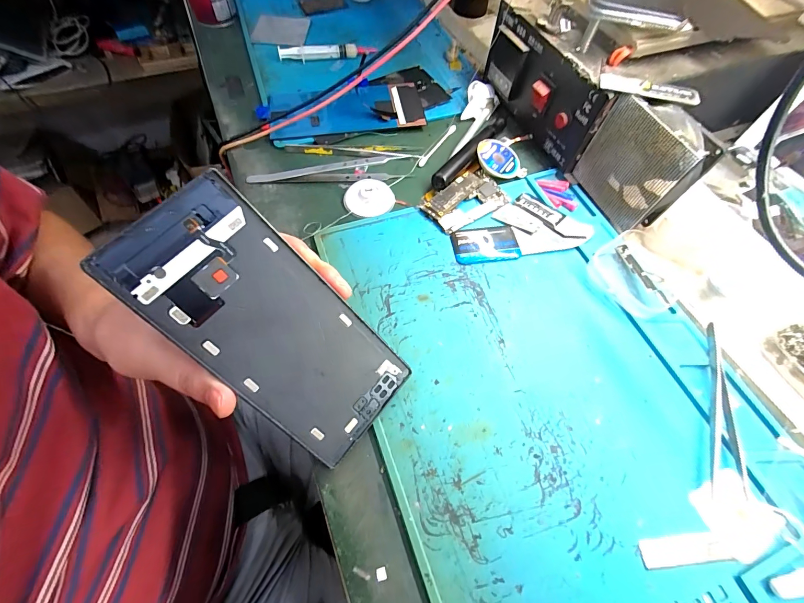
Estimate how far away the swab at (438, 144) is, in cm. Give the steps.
Opposite edges: (455, 124), (417, 166)
Physical size ≈ 5.8 cm
Size in the image = √((455 - 417)² + (166 - 124)²) = 57 px
Focal length ≈ 350 px
Distance = focal length × physical size / size in the image = 350 × 5.8 / 57 = 35.6 cm
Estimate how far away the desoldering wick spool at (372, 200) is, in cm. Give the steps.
Opposite edges: (342, 198), (395, 198)
Physical size ≈ 4.8 cm
Size in the image = 395 - 342 = 53 px
Distance = focal length × physical size / size in the image = 350 × 4.8 / 53 = 31.7 cm
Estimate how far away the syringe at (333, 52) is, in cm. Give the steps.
Opposite edges: (278, 55), (376, 49)
Physical size ≈ 11.8 cm
Size in the image = √((376 - 278)² + (55 - 49)²) = 98 px
Distance = focal length × physical size / size in the image = 350 × 11.8 / 98 = 42.1 cm
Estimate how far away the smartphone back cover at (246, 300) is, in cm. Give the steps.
Opposite edges: (132, 222), (373, 423)
Physical size ≈ 17.5 cm
Size in the image = √((373 - 132)² + (423 - 222)²) = 314 px
Distance = focal length × physical size / size in the image = 350 × 17.5 / 314 = 19.5 cm
